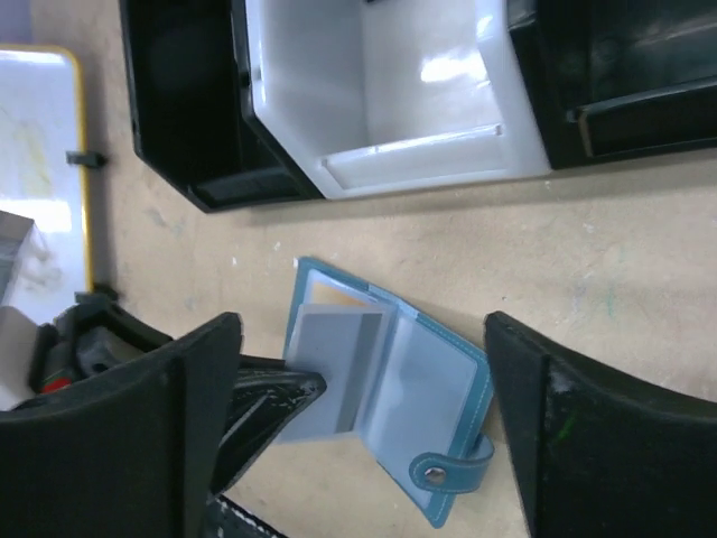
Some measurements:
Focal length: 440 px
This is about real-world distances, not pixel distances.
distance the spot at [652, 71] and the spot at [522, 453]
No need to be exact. approximately 6 inches
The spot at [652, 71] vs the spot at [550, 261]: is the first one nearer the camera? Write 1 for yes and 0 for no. 1
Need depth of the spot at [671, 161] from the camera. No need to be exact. approximately 7 inches
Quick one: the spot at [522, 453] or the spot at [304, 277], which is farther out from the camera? the spot at [304, 277]
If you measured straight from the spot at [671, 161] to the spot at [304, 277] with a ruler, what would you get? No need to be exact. approximately 8 inches
